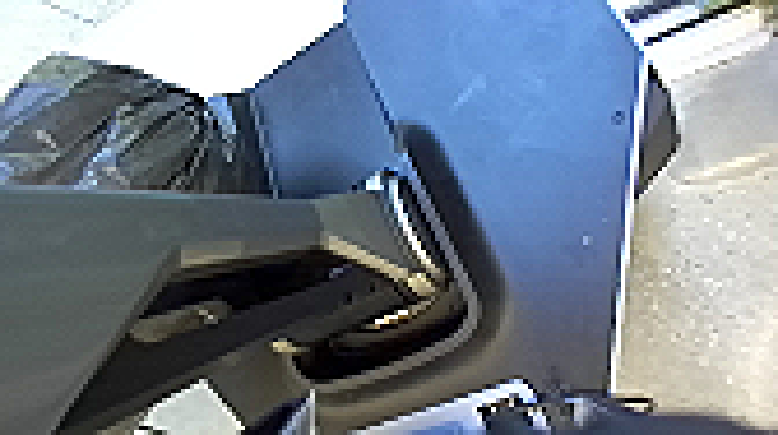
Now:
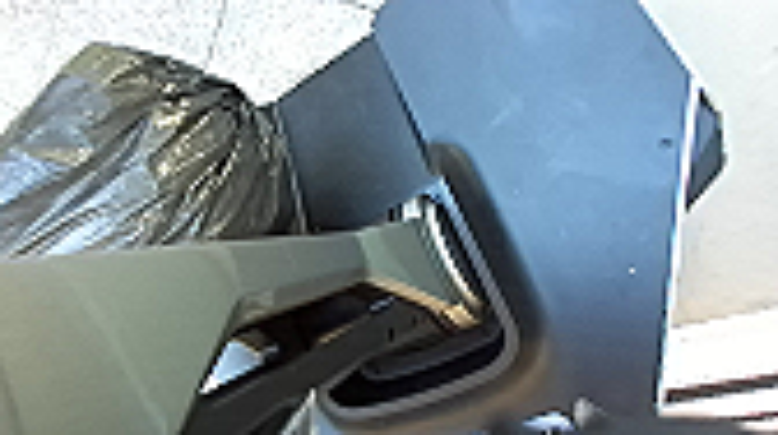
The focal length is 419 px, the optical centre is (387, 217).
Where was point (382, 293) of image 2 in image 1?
[339, 261]
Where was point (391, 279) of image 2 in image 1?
[348, 243]
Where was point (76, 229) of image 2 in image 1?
hidden
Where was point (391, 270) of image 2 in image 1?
[348, 235]
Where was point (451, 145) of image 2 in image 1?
[416, 125]
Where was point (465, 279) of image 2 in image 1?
[428, 253]
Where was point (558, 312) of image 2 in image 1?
[516, 281]
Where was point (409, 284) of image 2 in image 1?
[368, 252]
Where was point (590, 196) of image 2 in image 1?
[547, 170]
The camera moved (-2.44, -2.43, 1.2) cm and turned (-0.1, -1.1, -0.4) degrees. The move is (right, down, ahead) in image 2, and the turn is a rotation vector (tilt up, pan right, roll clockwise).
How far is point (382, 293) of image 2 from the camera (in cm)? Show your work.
Match in image 1: (339, 261)
Lens distortion: small
With the camera's turn undone = (339, 261) rotated by (0.1, 1.1, 0.4) degrees = (347, 260)
Shift in x = 347 − 382 = -35 px
Pixels from centre = 347 − 387 = -40 px
Depth = (focal length × move right − pixels from centre × move ahead) / shift = (419 × (-2.44) − (-40) × 1.2) / (-35) = (-1022.36 − (-48)) / (-35) = -974.36 / (-35) = 27.8 cm
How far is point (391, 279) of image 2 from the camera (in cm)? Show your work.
Match in image 1: (348, 243)
Lens distortion: small
With the camera's turn undone = (348, 243) rotated by (0.1, 1.1, 0.4) degrees = (356, 242)
Shift in y = 242 − 279 = -37 px
Pixels from centre = 242 − 217 = 25 px
Depth = (focal length × move down − pixels from centre × move ahead) / shift = (419 × (-2.43) − 25 × 1.2) / (-37) = (-1018.17 − 30) / (-37) = -1048.17 / (-37) = 28.3 cm
